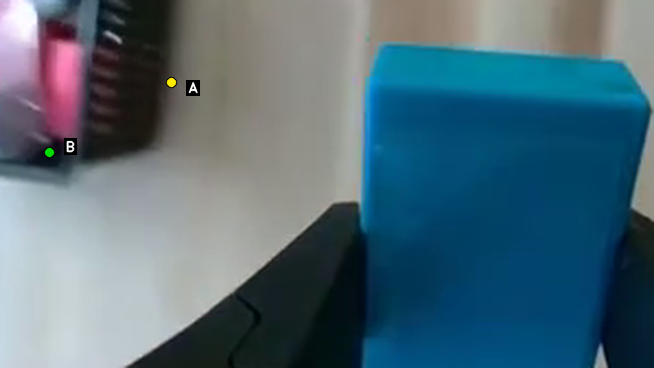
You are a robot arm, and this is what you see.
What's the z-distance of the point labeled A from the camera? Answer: 0.314 m
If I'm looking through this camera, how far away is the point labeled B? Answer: 0.299 m
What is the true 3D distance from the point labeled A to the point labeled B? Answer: 0.056 m
